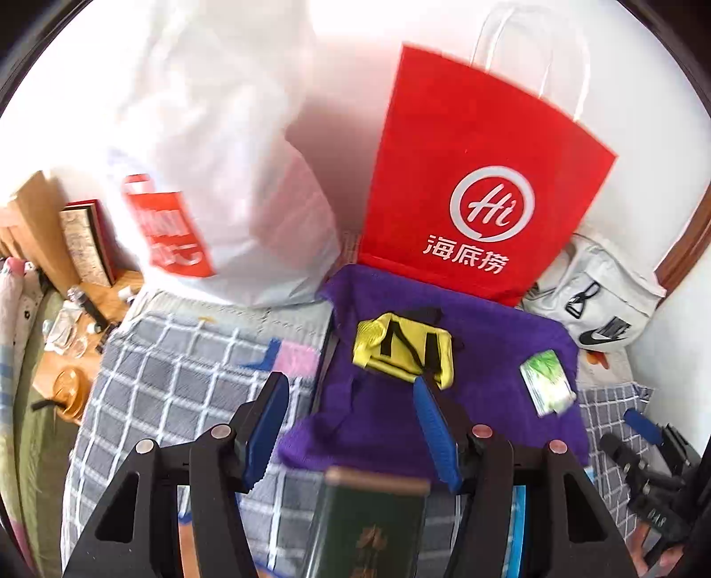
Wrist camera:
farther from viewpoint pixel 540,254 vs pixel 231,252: pixel 540,254
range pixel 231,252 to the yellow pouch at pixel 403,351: 18.0 centimeters
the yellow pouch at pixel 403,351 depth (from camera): 26.4 centimeters
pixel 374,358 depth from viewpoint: 24.7 centimeters
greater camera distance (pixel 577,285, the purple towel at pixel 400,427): pixel 577,285
